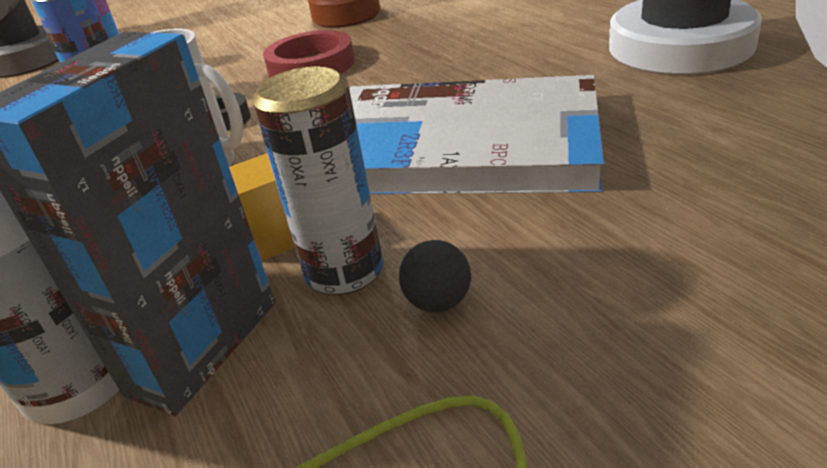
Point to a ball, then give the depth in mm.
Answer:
(435, 276), 359 mm

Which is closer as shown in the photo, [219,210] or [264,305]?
[219,210]

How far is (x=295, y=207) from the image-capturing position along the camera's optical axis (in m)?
0.370

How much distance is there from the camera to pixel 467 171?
47.6cm

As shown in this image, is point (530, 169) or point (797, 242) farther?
point (530, 169)

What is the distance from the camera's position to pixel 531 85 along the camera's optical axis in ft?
1.870

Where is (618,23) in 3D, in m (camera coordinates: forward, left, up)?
(0.632, -0.201, 0.206)

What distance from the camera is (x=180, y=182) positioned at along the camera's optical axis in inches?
12.68

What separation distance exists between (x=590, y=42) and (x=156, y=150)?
1.729 feet

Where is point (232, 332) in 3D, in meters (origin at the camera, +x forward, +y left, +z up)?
(0.377, 0.106, -0.058)

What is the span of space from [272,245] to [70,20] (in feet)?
1.176

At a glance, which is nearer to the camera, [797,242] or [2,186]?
[2,186]

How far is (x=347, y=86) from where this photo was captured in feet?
1.147

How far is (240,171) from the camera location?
0.442 meters

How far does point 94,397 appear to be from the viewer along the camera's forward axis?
35.5 centimetres

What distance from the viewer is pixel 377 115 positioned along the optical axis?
560 millimetres

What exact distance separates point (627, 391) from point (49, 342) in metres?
0.293

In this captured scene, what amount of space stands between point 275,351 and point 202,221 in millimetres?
89
